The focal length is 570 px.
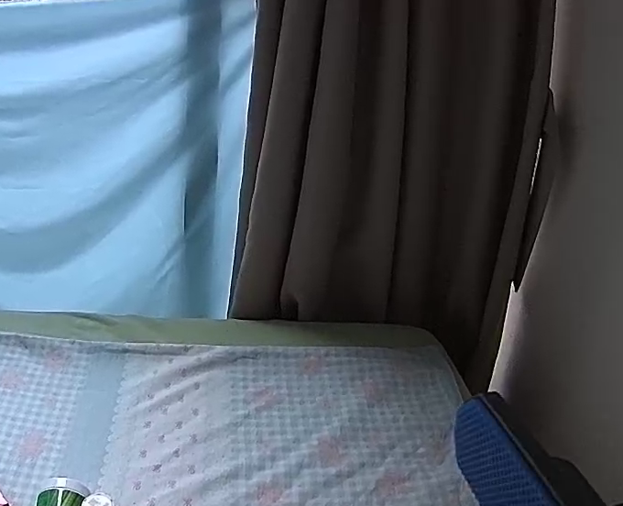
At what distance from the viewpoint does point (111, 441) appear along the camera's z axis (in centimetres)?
75.9

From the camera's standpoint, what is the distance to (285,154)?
0.986m

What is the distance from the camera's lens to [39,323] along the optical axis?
976 mm

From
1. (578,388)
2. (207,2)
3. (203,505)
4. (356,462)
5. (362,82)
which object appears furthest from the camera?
(207,2)

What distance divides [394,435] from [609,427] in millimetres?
353

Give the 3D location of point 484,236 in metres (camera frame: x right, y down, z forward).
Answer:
(0.339, -0.029, 1.064)

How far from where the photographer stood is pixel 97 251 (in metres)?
1.227

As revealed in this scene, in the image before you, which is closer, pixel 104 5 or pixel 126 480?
pixel 126 480

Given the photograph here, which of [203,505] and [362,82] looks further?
[362,82]

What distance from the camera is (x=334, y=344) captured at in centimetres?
103.9

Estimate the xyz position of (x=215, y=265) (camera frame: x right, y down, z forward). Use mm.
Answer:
(-222, 29, 1293)

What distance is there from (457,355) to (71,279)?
896mm

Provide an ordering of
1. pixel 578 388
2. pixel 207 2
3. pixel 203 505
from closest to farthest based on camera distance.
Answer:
pixel 203 505
pixel 578 388
pixel 207 2

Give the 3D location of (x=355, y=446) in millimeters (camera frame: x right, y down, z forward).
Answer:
(73, 289, 809)

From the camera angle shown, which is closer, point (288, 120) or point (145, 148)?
point (288, 120)

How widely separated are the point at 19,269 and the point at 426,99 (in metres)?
0.984

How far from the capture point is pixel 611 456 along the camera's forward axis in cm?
75.0

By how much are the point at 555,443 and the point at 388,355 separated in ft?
1.191

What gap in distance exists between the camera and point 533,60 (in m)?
0.910

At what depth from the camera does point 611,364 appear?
78.6 cm

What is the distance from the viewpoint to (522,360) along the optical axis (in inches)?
42.03

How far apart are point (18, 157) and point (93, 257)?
0.291 meters

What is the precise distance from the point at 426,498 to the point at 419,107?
2.161ft
